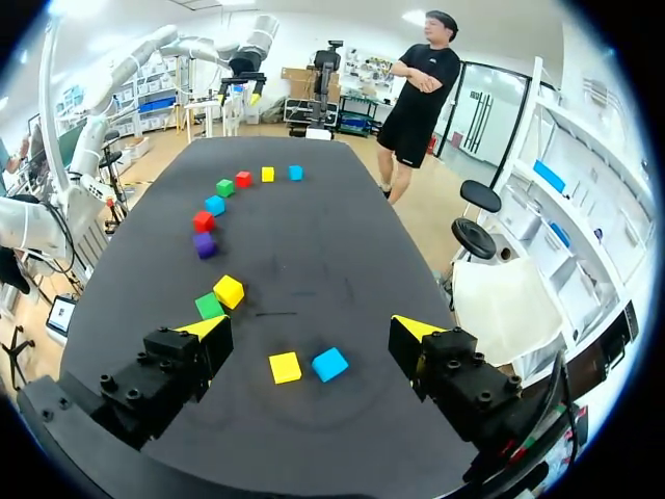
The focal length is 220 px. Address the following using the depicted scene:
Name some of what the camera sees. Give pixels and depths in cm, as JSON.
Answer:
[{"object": "yellow cube", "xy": [286, 366], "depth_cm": 21.5}, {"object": "blue cube", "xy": [329, 364], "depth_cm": 22.4}]

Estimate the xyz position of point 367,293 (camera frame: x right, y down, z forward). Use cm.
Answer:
(7.8, 8.4, 34.1)

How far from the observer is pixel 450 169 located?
139.07 inches

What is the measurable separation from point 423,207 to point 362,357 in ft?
7.518

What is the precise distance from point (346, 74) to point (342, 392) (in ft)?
15.640

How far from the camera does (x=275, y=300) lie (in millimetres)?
309

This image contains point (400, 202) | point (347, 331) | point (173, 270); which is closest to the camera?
point (347, 331)

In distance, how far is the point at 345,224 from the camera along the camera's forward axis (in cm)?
46.8

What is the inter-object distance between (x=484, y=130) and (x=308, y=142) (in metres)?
3.951

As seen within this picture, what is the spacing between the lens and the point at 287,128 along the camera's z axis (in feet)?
11.264

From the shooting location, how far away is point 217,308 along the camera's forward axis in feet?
0.822

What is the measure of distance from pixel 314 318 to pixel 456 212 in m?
2.642

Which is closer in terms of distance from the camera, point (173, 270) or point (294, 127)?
point (173, 270)

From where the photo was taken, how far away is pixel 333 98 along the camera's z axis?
3238 millimetres

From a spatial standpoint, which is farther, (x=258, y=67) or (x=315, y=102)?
(x=315, y=102)

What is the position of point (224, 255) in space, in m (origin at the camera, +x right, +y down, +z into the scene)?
(-0.162, 0.023, 0.356)

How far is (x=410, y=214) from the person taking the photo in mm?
2049

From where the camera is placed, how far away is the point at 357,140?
3.578m
